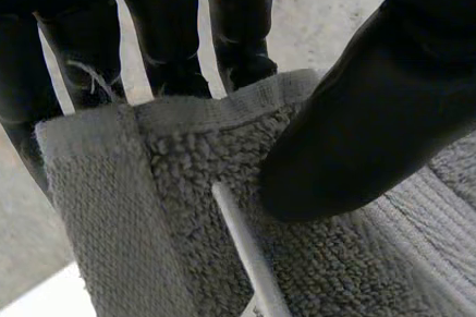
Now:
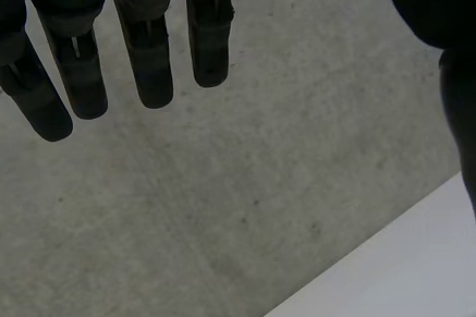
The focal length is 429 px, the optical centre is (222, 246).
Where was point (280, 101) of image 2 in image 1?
out of view
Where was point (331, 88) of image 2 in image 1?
out of view
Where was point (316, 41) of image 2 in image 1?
out of view
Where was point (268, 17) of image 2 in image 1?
out of view
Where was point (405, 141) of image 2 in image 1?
out of view
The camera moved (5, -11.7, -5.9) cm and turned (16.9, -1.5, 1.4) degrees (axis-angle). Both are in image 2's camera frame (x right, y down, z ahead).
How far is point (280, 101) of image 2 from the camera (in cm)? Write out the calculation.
Match in image 1: out of view, so can't triangulate
Estimated depth ≈ 75.6 cm
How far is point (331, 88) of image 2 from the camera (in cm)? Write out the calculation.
Match in image 1: out of view, so can't triangulate
Estimated depth ≈ 79.9 cm
